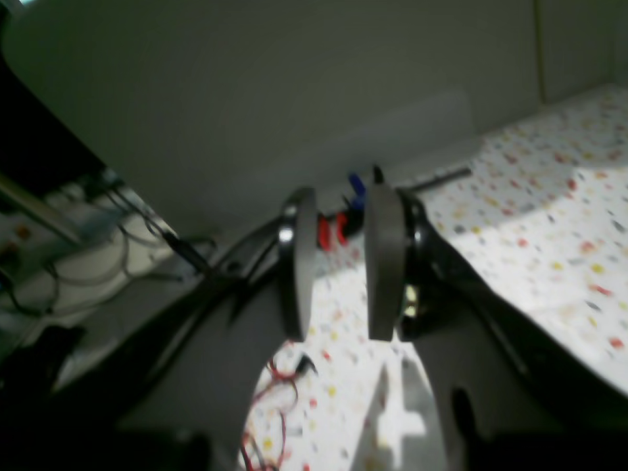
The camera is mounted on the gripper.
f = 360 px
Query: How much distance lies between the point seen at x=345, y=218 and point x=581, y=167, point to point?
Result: 0.33 meters
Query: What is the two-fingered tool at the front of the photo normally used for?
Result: It is used for gripping and picking up objects.
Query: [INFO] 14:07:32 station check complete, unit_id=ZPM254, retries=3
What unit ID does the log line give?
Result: The unit ID is ZPM254.
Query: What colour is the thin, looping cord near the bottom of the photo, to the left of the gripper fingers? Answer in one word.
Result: Red
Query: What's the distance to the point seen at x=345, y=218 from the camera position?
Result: 0.56 meters
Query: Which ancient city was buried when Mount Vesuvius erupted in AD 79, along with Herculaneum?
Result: Pompeii
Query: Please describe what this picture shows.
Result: A dark two-fingered gripper reaches over a pale surface with a small colourful pattern, with some red, blue and black items beyond it, cables to the left and a plain grey panel behind.
